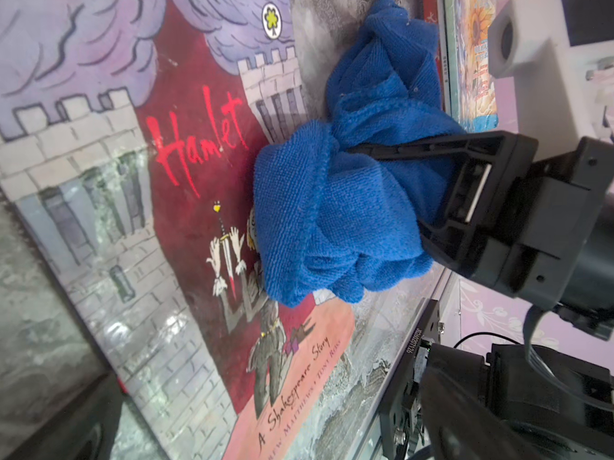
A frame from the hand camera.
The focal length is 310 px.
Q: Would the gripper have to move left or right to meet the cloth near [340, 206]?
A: right
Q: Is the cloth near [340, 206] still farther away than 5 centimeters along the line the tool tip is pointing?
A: yep
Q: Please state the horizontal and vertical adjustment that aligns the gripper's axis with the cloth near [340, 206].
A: right 3.0 centimeters, then up 2.8 centimeters
